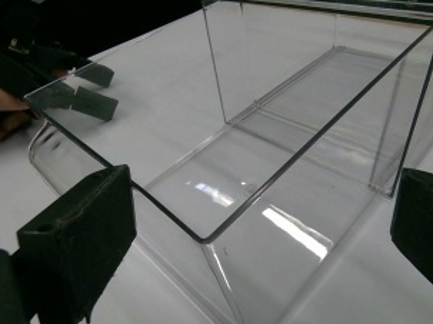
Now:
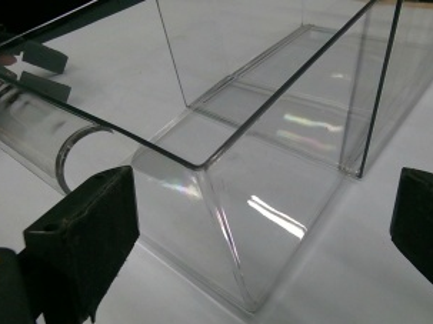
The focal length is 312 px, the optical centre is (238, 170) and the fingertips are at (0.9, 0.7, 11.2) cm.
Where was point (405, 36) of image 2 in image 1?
out of view
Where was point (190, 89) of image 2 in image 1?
[230, 105]
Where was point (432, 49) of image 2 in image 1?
out of view
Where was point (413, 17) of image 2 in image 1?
out of view
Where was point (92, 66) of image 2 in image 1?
[136, 80]
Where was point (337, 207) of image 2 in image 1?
[367, 222]
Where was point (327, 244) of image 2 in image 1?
[356, 254]
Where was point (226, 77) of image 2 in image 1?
[263, 97]
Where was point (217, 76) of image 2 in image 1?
[255, 95]
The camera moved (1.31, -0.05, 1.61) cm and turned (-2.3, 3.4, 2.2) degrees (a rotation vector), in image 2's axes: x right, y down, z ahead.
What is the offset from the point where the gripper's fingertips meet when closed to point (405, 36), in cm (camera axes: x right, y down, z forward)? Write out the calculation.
In image 1: out of view, so can't triangulate
Estimated depth ≈ 13.9 cm
Right of the camera = (x - centre x) × depth / focal length = (405 - 238) × 13.9 / 312 = 7.4 cm
Down from the camera = (y - centre y) × depth / focal length = (36 - 170) × 13.9 / 312 = -6.0 cm
From the fingertips = (right, down, depth) - fingertips = (7.4, -6.0, 13.9) - (0.9, 0.7, 11.2) = (6.5, -6.7, 2.7) cm
Between the fingers? no
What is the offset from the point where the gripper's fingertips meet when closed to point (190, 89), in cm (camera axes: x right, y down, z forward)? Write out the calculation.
In image 1: (230, 105)
Lens distortion: small
Corrected for the turn = (230, 105) rotated by (2.3, -3.4, -2.2) degrees = (208, 92)
Shift in x = 208 - 190 = 18 px
Pixels from centre = 208 - 238 = -30 px
Depth = (focal length × move right - pixels from centre × move ahead) / shift = (312 × 1.31 - (-30) × 1.61) / 18 = (408.72 - (-48.3)) / 18 = 457.02 / 18 = 25.4 cm
Right of the camera = (x - centre x) × depth / focal length = (190 - 238) × 25.4 / 312 = -3.9 cm
Down from the camera = (y - centre y) × depth / focal length = (89 - 170) × 25.4 / 312 = -6.6 cm
From the fingertips = (right, down, depth) - fingertips = (-3.9, -6.6, 25.4) - (0.9, 0.7, 11.2) = (-4.8, -7.3, 14.2) cm
Between the fingers? no
